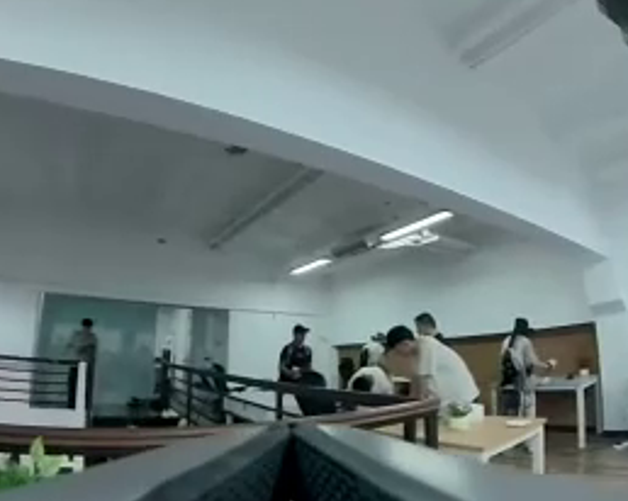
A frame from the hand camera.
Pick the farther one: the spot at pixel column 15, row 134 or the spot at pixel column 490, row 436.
spot at pixel column 15, row 134
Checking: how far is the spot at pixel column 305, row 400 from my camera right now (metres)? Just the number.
2.82
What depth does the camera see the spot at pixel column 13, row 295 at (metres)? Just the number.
4.40
